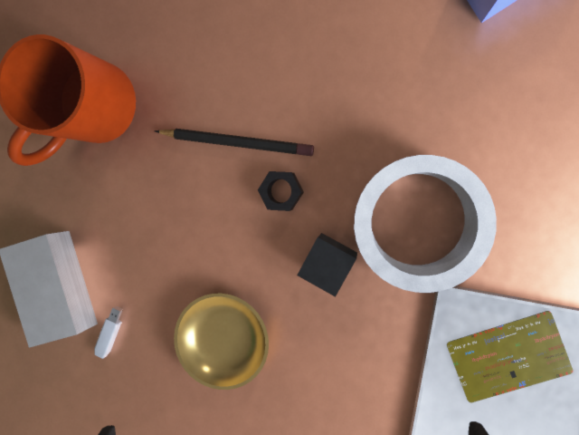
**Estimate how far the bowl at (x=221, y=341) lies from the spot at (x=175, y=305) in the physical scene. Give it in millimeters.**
Around 53 millimeters, point to point.

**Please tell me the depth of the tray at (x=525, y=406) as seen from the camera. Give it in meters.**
The tray at (x=525, y=406) sits about 0.384 meters away.

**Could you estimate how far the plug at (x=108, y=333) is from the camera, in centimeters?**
43.2 centimeters.

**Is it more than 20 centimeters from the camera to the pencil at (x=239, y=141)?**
Yes

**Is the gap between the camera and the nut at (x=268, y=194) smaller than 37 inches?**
Yes

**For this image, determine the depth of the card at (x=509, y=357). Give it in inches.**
Somewhere near 15.1 inches.

